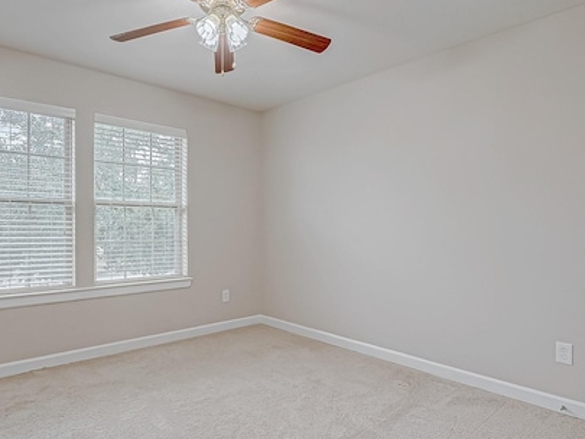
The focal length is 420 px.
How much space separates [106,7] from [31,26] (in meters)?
0.64

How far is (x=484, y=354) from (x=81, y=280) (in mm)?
3170

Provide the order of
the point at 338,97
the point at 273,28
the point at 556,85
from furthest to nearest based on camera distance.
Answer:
the point at 338,97, the point at 556,85, the point at 273,28

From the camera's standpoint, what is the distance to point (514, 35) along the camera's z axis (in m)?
3.06

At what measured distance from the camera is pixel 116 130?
3.63 metres

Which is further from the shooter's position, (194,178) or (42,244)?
(194,178)

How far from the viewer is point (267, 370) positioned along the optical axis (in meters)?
3.32

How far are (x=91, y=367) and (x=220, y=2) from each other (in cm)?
281

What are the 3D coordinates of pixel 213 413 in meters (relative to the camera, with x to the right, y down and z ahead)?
(-0.49, 1.19, 2.50)

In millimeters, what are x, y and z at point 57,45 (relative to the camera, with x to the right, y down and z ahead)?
(-1766, -1304, 2941)

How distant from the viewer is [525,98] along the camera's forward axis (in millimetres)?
3018

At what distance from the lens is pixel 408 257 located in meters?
3.62

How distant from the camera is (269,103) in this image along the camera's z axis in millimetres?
4579

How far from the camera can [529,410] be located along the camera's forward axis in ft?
9.21

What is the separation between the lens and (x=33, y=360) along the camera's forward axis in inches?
119

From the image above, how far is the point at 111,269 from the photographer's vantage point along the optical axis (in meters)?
3.59

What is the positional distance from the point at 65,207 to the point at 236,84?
1.91m

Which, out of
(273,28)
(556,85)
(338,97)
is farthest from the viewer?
(338,97)

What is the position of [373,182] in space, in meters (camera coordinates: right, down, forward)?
(0.69, -0.33, 3.86)

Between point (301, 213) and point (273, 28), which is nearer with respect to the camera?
point (273, 28)

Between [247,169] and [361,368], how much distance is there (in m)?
2.45

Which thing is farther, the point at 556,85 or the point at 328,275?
the point at 328,275

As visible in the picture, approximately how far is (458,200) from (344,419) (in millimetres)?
1809
